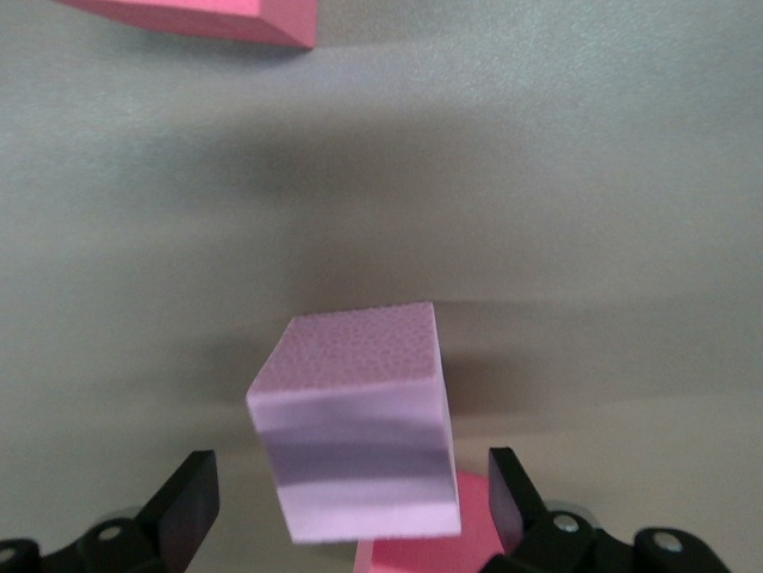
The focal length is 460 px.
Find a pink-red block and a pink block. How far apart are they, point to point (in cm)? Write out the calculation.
Pink-red block: pixel (461, 554), depth ≈ 18.0 cm
Pink block: pixel (348, 400), depth ≈ 13.2 cm
Difference in the image plane ≈ 8.3 cm
Depth difference = 18.0 - 13.2 = 4.8 cm
Distance = √(difference in the image plane² + depth difference²) = √(8.3² + 4.8²) = 9.6 cm
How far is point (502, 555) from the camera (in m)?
0.087
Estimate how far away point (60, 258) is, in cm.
19.4
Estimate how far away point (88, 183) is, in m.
0.181
